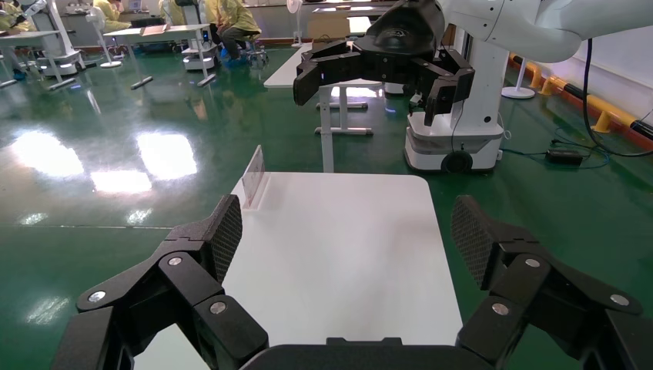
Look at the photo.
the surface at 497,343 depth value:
74mm
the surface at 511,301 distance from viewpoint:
86mm
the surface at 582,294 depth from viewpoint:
95mm
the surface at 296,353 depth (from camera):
70mm
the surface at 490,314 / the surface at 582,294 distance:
35mm
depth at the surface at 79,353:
75mm
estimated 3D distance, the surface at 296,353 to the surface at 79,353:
49mm
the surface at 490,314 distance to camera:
82mm
